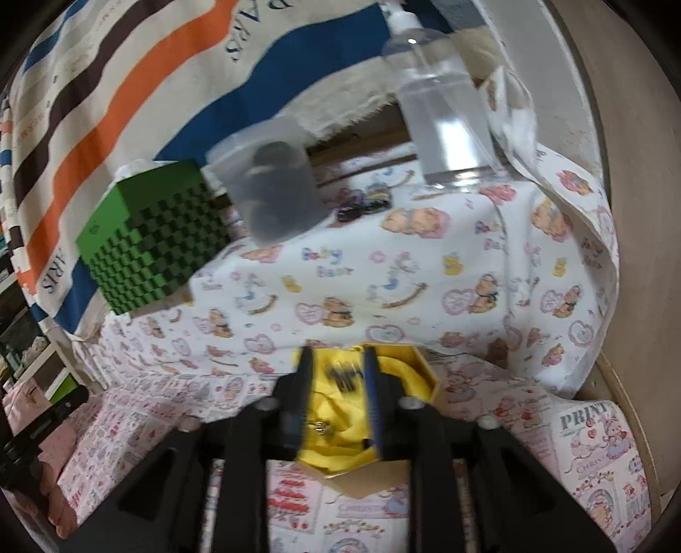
How far off is pixel (374, 186) from whoever took this picture (inches)? Digits only. -> 10.0
What's the range from the camera to pixel (468, 415) (inches)? Digits only. -> 6.7
Find the difference in distance from the camera, pixel (160, 116) versus pixel (526, 167). Answer in inches. Digits only. -> 3.2
Can you tell how far pixel (526, 118) is from the camera (inches)? Digits only. -> 5.1
What's the depth of pixel (310, 98) in this frame (inches)? Digits only. -> 7.9
